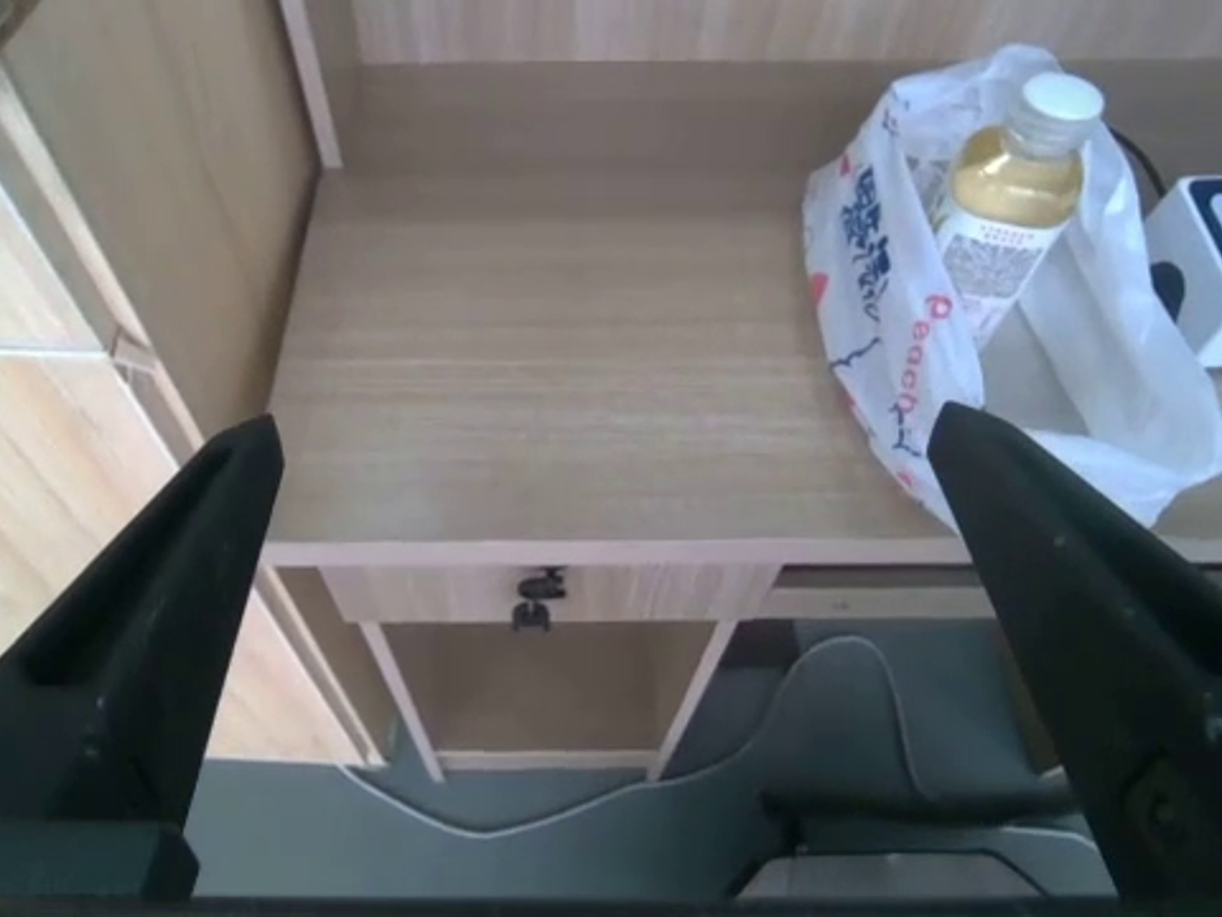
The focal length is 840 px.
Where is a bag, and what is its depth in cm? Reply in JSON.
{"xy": [1088, 373], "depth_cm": 47.7}
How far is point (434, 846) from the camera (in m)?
1.001
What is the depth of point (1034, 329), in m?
0.525
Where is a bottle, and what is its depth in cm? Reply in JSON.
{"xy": [1009, 202], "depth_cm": 41.0}
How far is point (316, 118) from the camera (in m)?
0.584
